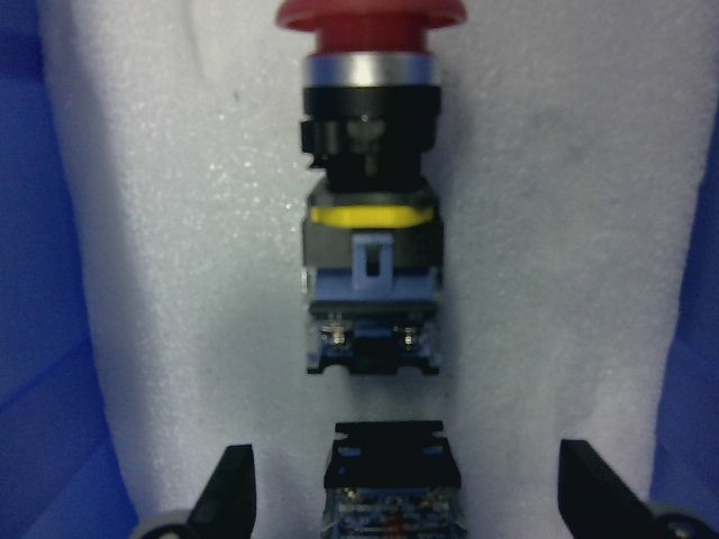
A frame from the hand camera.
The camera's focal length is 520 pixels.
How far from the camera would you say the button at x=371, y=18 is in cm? 9.4
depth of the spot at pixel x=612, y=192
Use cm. 13.5
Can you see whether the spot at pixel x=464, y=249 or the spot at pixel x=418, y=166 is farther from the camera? spot at pixel x=464, y=249
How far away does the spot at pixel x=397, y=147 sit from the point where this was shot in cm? 10.3
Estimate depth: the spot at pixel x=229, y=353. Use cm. 14.6
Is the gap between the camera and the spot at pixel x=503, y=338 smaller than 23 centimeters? yes
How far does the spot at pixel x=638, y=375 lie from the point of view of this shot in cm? 14.9
